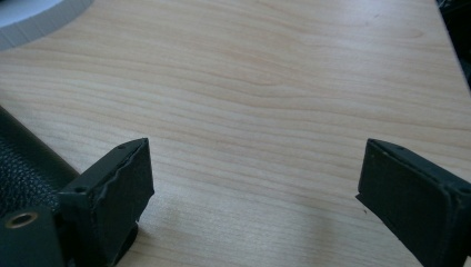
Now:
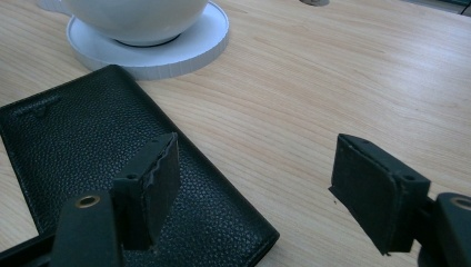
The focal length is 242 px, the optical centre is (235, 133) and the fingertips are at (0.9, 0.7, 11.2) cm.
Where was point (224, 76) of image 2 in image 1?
[91, 34]
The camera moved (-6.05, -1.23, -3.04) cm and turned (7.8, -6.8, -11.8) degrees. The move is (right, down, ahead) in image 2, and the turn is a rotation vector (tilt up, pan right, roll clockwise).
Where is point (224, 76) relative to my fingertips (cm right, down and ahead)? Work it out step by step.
Same point in image 1: (91, 34)
Lens distortion: small
Corrected for the turn = (91, 34) rotated by (-7.8, 6.8, 11.8) degrees = (150, 53)
Disparity in x = 150 − 224 = -74 px
Pixels from centre = 150 − 235 = -85 px
Depth = (focal length × move right − pixels from centre × move ahead) / disparity = (242 × (-6.05) − (-85) × (-3.04)) / (-74) = (-1464.1 − 258.4) / (-74) = -1722.5 / (-74) = 23.3 cm
Right of the camera = (x − centre x) × depth / focal length = (224 − 235) × 23.3 / 242 = -1.1 cm
Down from the camera = (y − centre y) × depth / focal length = (76 − 133) × 23.3 / 242 = -5.5 cm
From the fingertips = (right, down, depth) − fingertips = (-1.1, -5.5, 23.3) − (0.9, 0.7, 11.2) = (-2.0, -6.2, 12.1) cm
If I closed now, would that point be between the fingertips? no
